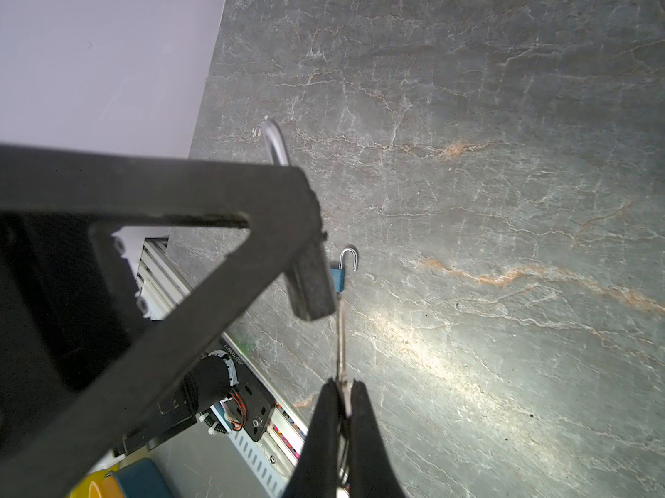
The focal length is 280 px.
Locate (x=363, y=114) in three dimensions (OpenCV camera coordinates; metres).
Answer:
(0.034, -0.138, 0.300)

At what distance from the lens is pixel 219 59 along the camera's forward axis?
435 millimetres

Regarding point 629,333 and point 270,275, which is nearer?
point 270,275

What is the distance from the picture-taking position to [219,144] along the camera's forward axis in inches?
17.41

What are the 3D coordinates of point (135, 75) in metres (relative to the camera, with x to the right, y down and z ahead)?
(-0.297, -0.246, 0.423)

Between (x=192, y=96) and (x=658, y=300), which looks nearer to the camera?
(x=658, y=300)

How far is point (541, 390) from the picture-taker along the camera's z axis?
8.74 inches

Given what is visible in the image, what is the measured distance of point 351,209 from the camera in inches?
12.31

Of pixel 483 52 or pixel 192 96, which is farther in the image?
pixel 192 96

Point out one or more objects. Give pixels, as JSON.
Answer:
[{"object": "key", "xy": [341, 340]}]

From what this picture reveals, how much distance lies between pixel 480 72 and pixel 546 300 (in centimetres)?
18.7

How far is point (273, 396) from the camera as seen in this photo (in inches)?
15.57

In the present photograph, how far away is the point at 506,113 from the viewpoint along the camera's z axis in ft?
0.742

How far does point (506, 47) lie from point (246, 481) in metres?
0.591

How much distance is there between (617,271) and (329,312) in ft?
0.779

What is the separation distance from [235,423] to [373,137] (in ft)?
1.394

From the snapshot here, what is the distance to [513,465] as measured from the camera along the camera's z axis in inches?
9.26

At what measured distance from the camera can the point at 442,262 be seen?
260 millimetres
